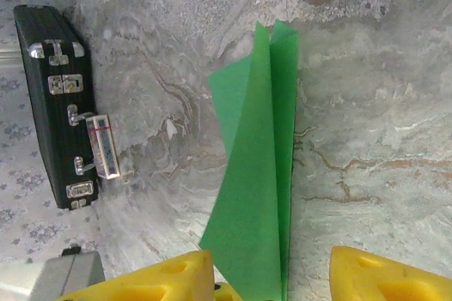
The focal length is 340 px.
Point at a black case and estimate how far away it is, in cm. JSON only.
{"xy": [56, 57], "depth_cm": 44.1}
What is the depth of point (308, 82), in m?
0.16
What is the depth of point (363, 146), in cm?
14.2
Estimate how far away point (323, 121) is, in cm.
15.6
